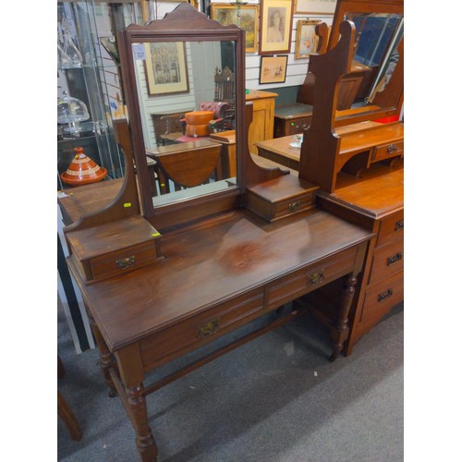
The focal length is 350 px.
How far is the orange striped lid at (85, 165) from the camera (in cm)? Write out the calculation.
Edges: (60, 175), (107, 175)
Real span ≈ 25.5 cm
Span in the image = 107 − 60 = 47 px
Depth = focal length × real span / span in the image = 350 × 25.5 / 47 = 189.9 cm
